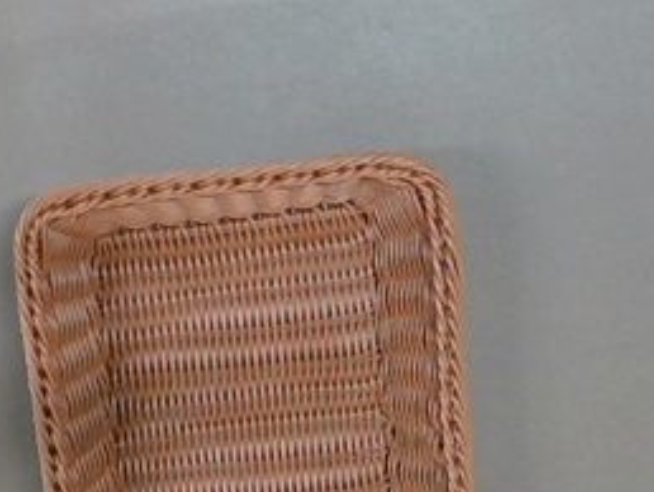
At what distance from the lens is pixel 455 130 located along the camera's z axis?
603 millimetres

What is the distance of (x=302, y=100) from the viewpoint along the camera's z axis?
590mm

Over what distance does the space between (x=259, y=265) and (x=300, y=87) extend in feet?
0.359

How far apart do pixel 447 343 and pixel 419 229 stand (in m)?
0.065

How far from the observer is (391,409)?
2.008 ft

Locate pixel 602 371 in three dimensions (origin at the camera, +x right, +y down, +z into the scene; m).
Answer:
(0.169, 0.078, 0.633)

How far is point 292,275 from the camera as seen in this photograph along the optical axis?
599 millimetres

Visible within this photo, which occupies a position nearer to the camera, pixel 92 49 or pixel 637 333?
pixel 92 49

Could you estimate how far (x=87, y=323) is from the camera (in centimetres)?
57.7

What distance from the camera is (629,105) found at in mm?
611

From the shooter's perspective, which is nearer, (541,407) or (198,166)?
(198,166)

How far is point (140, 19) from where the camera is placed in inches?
22.56

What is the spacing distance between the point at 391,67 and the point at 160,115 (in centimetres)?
14.1

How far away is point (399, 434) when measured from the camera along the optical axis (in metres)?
0.611

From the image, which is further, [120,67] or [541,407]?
[541,407]

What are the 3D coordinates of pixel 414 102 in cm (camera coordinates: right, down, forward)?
(5.1, -8.6, 59.7)

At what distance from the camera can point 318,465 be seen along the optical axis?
0.617 metres

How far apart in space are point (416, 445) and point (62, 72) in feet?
1.006

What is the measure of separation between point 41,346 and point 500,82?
311 mm

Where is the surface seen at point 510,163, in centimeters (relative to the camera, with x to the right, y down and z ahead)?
(10.9, -5.0, 60.9)

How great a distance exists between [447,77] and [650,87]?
0.122 m
